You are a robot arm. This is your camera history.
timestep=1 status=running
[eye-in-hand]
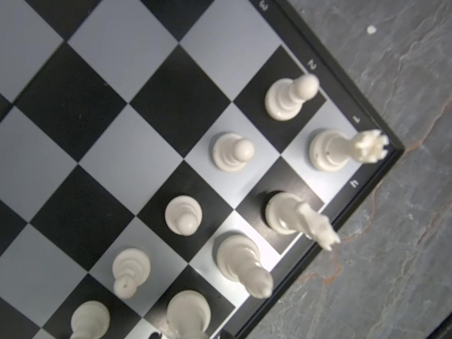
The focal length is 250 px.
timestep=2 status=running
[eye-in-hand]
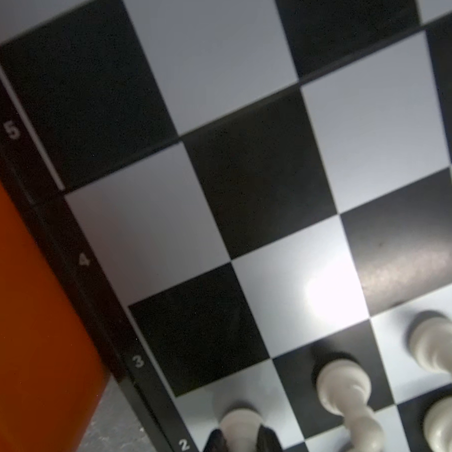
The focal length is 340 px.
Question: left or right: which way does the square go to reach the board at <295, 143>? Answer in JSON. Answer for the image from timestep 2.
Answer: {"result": "left"}

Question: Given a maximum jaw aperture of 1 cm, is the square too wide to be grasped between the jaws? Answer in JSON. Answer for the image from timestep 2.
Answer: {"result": true}

